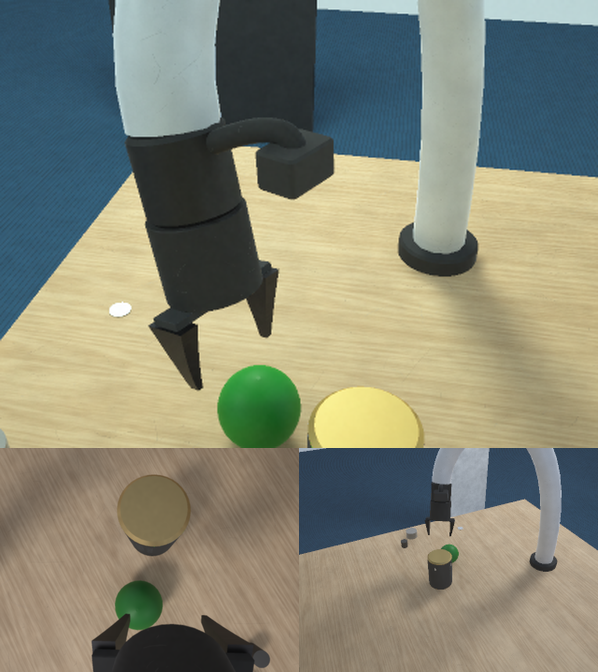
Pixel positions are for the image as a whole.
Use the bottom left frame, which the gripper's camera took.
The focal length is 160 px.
Compared with the jaws, is the cap at pixel <260, 657> on the left or the right? Tell me briefly. Right, judging by the image.
Compared with the jaws, is the ball at pixel <139, 604> on the left or the right? Tell me briefly. Left, judging by the image.
Compared with the jaws, is the can at pixel <154, 513> on the left or the right? Tell me briefly. Left, judging by the image.
Does the TCP fall short of the cap at pixel <260, 657> after 3 inches along its heading? Yes or no? No.
Ignoring left-right and up-down, how far ahead of the fingers along the gripper's pointing direction is the ball at pixel <139, 604> (inches)? Tell me briefly. The ball at pixel <139, 604>: 1.7 inches.
